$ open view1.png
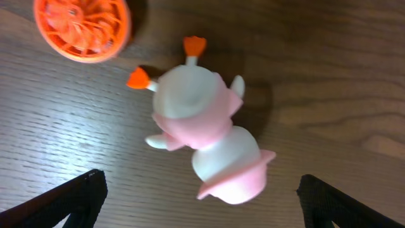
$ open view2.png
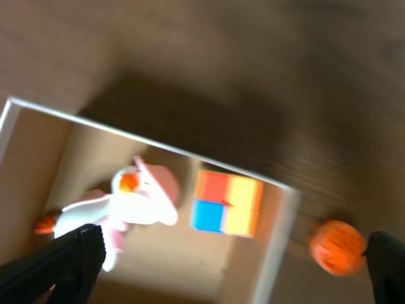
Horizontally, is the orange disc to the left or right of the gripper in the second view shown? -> right
